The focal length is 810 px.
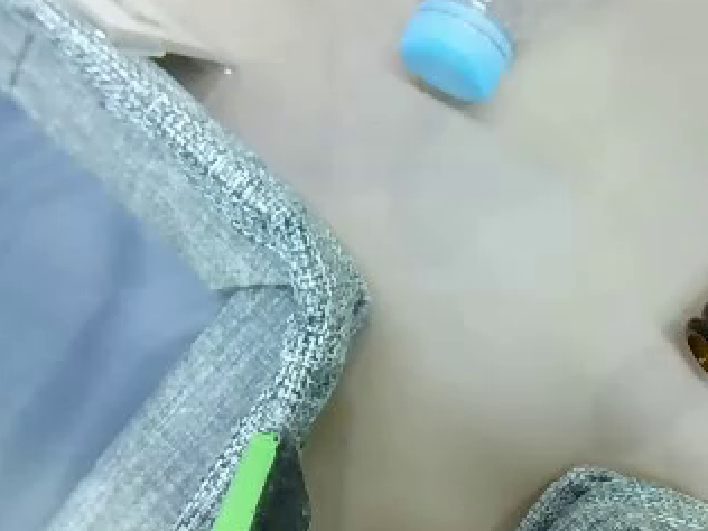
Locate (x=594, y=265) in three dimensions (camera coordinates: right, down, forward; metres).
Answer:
(0.077, 0.000, 0.252)

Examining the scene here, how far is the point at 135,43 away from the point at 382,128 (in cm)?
8.9

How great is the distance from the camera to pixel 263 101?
26.1 centimetres

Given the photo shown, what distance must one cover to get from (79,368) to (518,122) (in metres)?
0.16

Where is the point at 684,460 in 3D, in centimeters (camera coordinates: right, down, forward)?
(10.6, 6.5, 24.5)

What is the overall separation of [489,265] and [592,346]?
0.04 m

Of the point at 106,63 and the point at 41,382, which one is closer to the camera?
the point at 106,63

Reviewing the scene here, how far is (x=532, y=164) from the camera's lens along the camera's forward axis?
0.839 feet

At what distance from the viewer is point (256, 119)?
10.24 inches

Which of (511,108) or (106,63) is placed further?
(511,108)

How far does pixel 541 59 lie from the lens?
25.8 cm

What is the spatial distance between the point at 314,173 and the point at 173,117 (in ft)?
0.33

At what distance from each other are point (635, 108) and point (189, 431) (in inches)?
6.91

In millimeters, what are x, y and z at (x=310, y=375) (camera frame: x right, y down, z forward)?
(-9, 21, 158)

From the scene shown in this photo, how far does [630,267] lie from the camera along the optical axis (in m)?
0.25

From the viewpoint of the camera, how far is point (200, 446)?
230mm

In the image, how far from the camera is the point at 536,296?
252 millimetres

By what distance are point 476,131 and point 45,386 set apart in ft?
0.53

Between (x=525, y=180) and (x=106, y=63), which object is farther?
(x=525, y=180)

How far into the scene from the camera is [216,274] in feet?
0.80

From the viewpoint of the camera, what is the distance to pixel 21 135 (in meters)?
0.26
